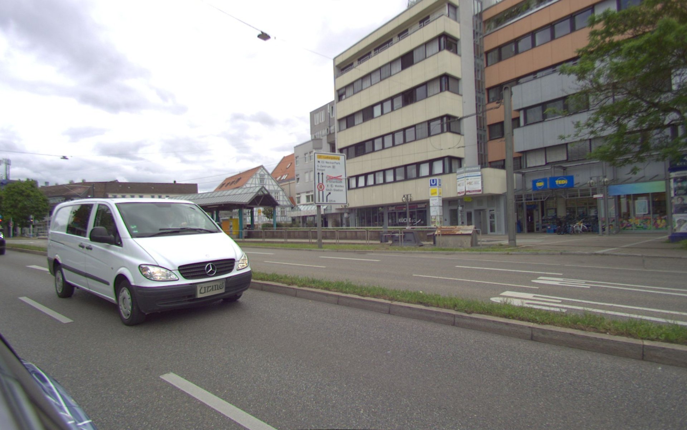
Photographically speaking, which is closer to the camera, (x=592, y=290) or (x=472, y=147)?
(x=592, y=290)

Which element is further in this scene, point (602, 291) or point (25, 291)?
point (25, 291)

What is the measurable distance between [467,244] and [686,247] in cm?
879

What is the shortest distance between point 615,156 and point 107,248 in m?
20.4

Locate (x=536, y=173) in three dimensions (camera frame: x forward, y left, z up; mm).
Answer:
(31164, -17273, 3373)

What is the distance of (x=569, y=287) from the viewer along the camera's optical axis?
769 cm

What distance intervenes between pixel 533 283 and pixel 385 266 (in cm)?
488

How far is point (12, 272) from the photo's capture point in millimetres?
11356

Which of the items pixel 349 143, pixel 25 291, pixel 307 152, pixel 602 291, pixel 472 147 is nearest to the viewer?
pixel 602 291

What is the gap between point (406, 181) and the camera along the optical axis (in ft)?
123

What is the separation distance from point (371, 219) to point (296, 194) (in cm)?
2677

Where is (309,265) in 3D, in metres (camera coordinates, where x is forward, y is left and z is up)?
(12.20, 0.97, -1.72)

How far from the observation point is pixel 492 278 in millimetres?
8919

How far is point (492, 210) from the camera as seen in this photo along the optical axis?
32.2m

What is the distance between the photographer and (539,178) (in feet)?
102

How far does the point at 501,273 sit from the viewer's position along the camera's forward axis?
33.2 ft

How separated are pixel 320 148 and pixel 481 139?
22470mm

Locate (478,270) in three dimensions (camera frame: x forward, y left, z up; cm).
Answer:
(1076, -422, -166)

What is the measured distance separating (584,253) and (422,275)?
29.3 ft

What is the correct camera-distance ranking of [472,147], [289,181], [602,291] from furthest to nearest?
[289,181]
[472,147]
[602,291]

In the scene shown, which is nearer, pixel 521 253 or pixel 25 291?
pixel 25 291

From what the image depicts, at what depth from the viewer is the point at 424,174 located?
36.0 m

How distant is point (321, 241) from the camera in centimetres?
3007
